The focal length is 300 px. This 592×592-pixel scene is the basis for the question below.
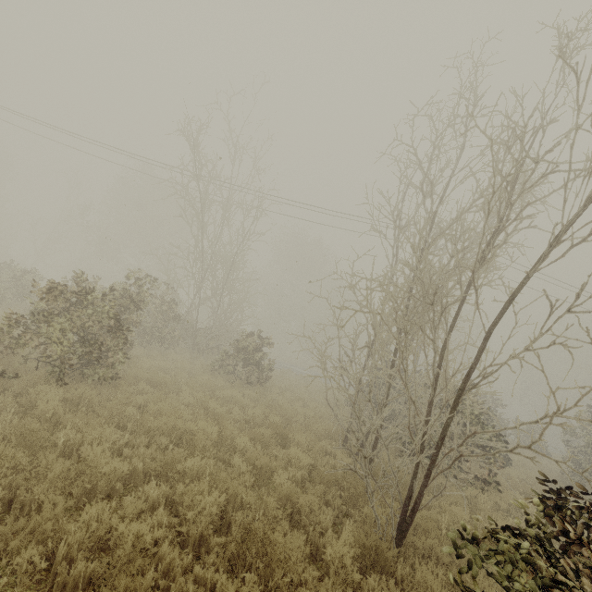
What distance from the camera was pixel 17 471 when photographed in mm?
4258

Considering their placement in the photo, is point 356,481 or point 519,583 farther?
point 356,481

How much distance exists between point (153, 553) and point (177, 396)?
579 cm

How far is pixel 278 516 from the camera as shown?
4.69 meters

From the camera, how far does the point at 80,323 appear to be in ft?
23.6

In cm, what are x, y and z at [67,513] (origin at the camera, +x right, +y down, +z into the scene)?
(-287, 273, 371)

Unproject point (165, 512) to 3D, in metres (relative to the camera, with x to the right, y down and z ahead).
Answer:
(-1.81, 2.99, 4.09)

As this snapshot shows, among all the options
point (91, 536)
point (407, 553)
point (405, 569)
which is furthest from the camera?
point (407, 553)

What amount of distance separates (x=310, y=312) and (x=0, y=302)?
2990 cm

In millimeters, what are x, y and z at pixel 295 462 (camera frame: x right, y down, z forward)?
(-11, 3829, 6789)

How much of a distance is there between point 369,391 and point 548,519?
325 cm

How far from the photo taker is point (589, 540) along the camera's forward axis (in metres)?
2.88

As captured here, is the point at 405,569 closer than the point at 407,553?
Yes

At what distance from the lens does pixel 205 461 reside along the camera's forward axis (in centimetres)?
587

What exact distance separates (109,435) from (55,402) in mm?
1432

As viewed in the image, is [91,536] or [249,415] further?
[249,415]

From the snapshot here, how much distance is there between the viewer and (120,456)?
5.71 m

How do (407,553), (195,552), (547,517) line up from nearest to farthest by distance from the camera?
(547,517) → (195,552) → (407,553)
